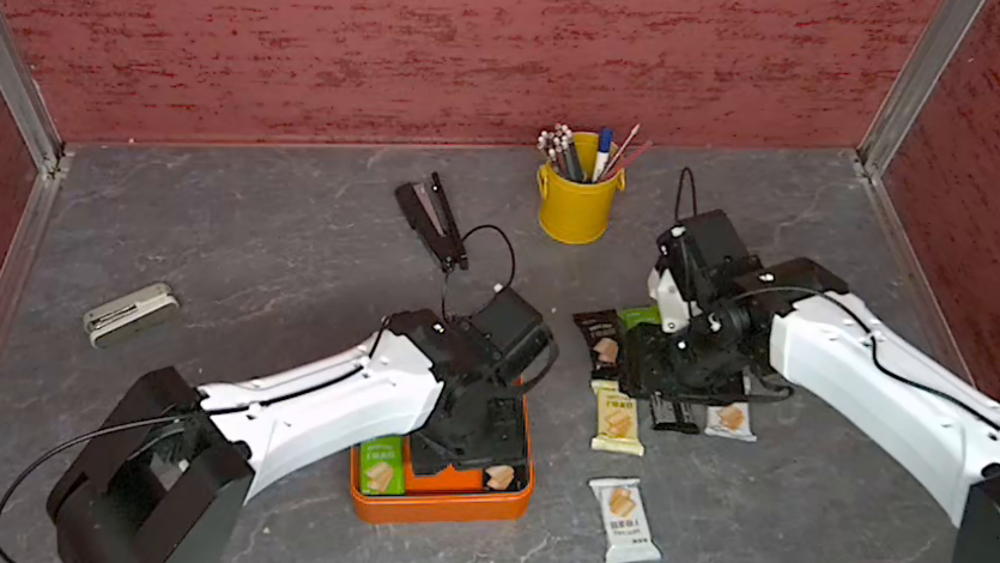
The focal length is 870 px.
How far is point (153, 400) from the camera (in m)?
0.500
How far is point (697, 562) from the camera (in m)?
0.874
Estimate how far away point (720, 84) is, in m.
1.187
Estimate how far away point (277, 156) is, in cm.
123.4
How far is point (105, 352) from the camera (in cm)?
102.4
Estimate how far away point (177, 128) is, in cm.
124.9
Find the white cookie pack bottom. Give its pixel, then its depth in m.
(630, 537), 0.876 m
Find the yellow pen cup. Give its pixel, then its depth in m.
(577, 213), 1.109 m
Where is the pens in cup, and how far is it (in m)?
(595, 153), 1.094 m
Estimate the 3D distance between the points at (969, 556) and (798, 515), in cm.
45.2
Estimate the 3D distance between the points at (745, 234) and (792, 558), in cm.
42.8
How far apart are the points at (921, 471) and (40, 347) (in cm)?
92.6
